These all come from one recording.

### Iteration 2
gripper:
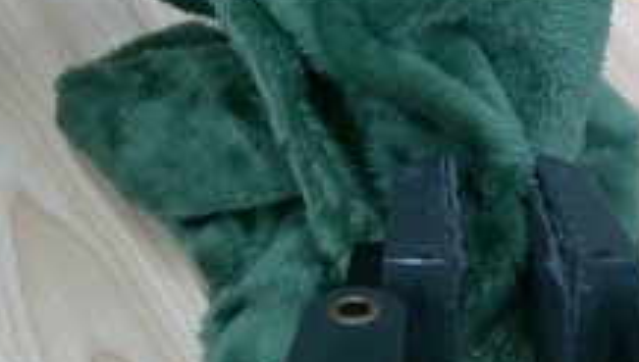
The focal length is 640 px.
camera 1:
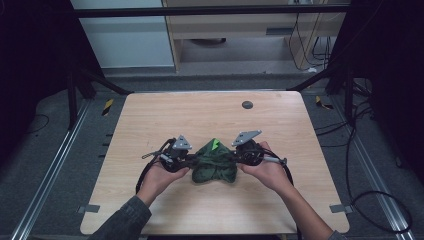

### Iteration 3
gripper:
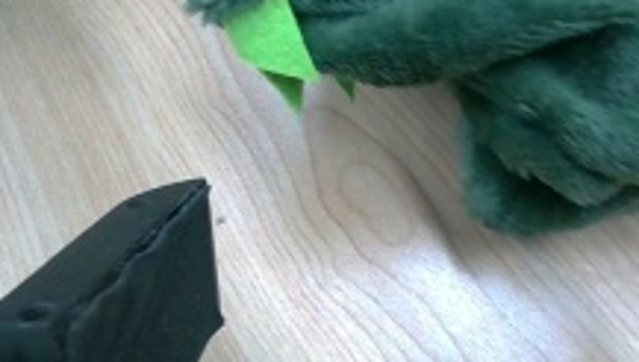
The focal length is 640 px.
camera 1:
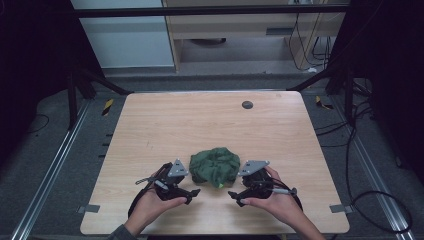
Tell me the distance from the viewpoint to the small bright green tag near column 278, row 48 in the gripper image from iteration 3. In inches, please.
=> 4.5 inches
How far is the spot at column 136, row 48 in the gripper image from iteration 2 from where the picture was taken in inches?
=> 7.5 inches
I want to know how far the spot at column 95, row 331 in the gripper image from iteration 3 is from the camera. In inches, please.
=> 2.7 inches
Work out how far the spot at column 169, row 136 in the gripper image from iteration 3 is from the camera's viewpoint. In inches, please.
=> 6.8 inches
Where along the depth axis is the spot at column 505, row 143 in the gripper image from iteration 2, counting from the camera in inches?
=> 3.7 inches
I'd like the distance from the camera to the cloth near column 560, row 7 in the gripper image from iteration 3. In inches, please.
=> 4.1 inches
